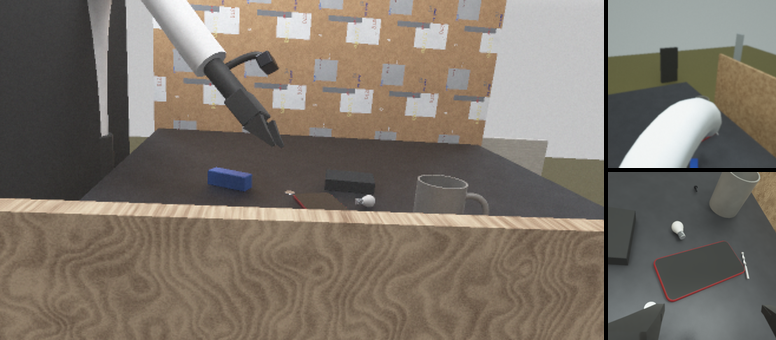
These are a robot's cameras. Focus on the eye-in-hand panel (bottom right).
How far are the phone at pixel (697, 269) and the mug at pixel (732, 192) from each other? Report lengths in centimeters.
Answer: It comes to 17.5 cm.
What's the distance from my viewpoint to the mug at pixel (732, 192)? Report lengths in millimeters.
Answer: It's about 306 mm away.
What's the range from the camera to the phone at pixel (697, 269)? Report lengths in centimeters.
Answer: Looks like 25.8 cm.
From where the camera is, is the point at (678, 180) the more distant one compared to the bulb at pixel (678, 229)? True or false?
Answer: true
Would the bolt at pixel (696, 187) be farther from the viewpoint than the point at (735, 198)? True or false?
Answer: true
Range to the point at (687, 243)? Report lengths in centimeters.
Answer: The camera is 29.2 cm from the point at (687, 243).
